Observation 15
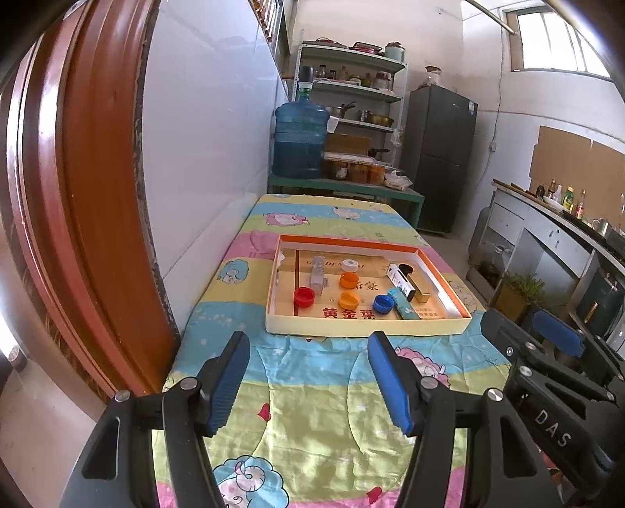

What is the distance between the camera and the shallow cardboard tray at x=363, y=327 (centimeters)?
28.7cm
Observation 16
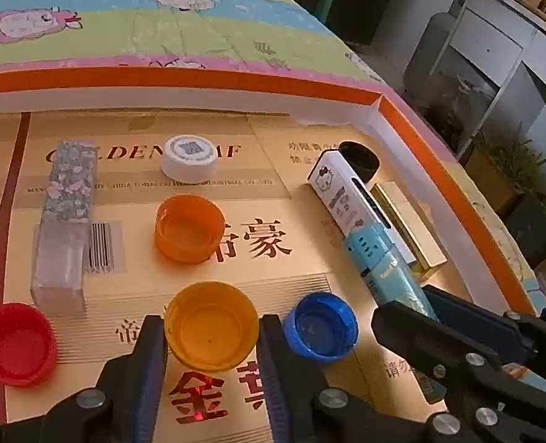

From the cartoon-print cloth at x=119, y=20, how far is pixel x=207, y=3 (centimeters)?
14.6cm
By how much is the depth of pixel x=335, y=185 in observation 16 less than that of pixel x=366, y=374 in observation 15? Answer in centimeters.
4.7cm
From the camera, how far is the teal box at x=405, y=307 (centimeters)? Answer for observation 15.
34.0cm
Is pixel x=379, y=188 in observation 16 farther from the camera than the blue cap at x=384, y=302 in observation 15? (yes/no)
no
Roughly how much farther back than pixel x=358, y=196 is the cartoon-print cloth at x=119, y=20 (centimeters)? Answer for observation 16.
13.5cm
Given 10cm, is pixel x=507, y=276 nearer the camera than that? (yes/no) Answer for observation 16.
no
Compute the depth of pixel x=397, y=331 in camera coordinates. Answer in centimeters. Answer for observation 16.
13.6cm
